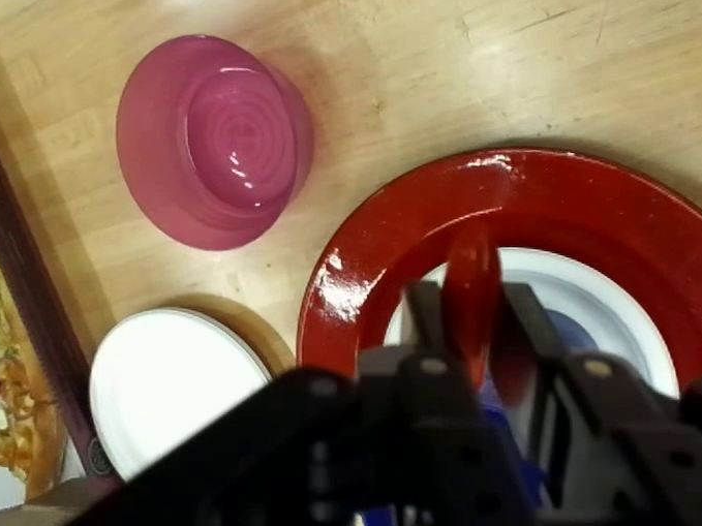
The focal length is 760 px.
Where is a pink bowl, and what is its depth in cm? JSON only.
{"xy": [215, 131], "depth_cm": 45.6}
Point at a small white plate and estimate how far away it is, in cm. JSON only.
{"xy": [178, 369], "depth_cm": 50.8}
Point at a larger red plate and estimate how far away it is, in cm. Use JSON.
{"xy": [565, 204], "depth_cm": 37.0}
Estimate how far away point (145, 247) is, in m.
0.511
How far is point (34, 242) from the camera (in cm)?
55.0
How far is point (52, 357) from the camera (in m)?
0.536
